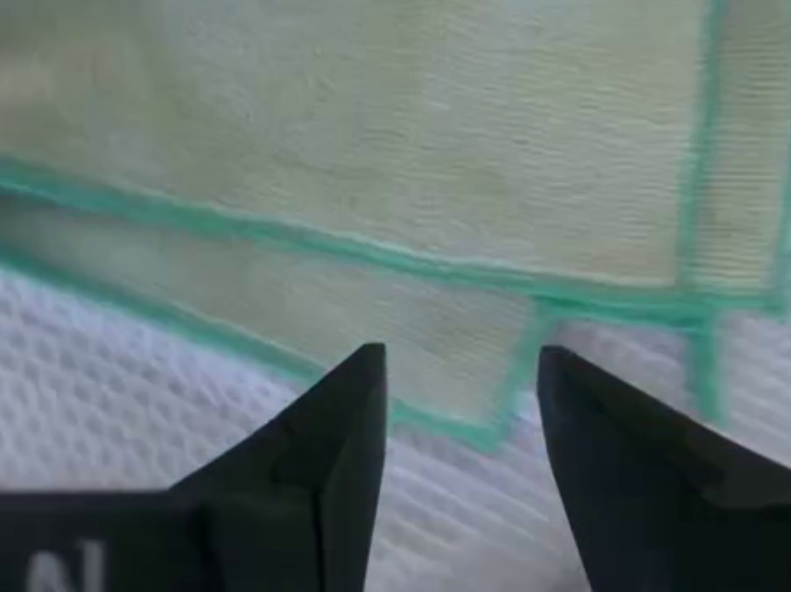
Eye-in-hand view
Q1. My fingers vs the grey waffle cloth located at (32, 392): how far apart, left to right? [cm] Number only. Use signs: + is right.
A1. -11.7

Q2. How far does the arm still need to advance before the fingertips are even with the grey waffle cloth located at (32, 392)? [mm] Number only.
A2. 39

